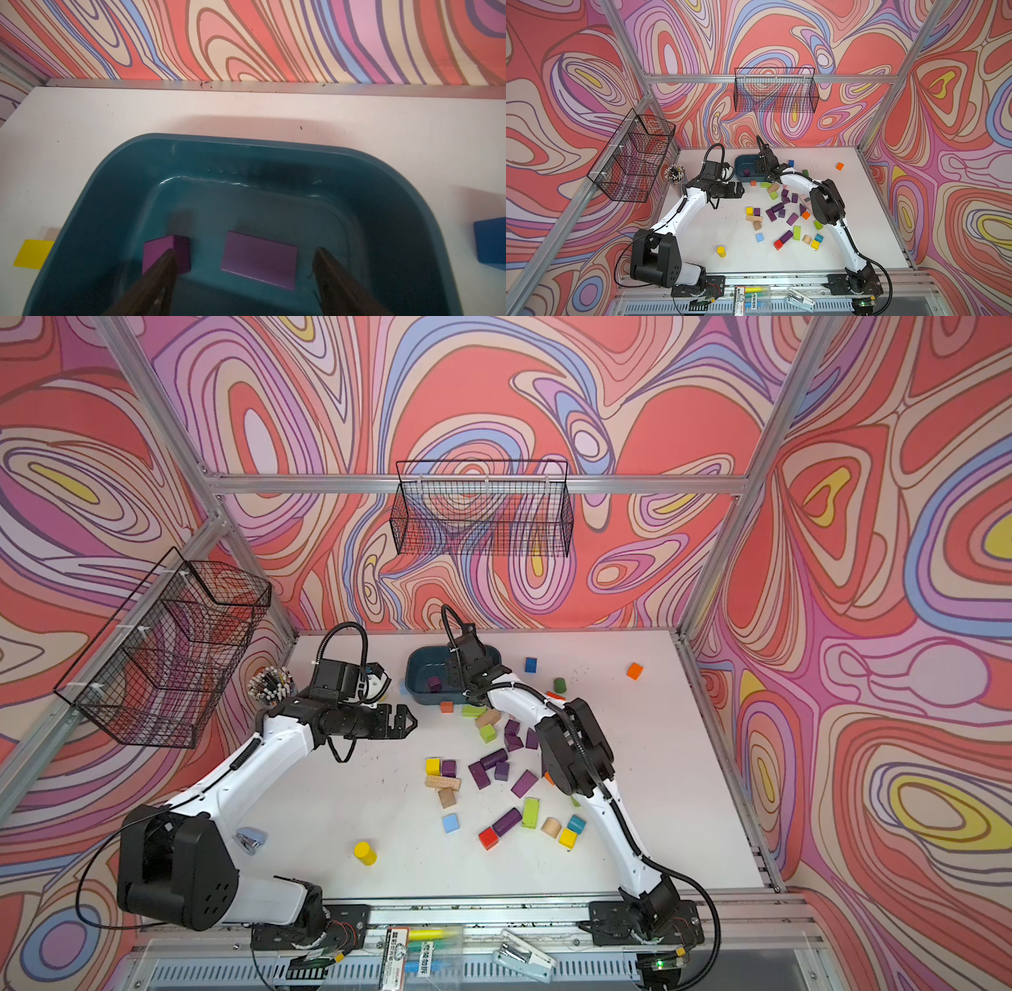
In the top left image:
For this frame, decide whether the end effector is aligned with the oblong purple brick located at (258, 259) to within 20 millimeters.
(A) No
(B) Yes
A
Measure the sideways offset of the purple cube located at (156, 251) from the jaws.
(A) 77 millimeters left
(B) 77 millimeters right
A
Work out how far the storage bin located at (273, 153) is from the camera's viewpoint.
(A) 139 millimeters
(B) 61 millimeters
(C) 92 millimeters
A
